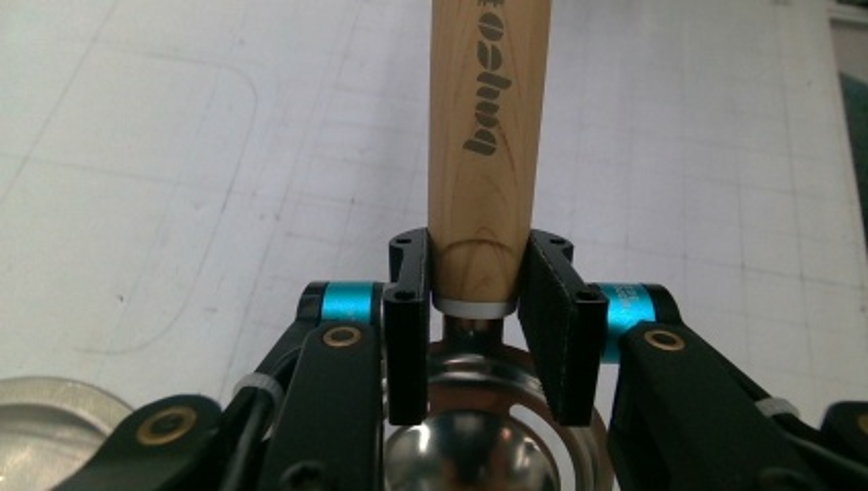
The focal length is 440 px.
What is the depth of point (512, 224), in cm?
8.0
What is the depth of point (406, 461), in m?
0.08
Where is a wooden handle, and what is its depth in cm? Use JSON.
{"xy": [490, 37], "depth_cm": 7.5}
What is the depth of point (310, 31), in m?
0.23
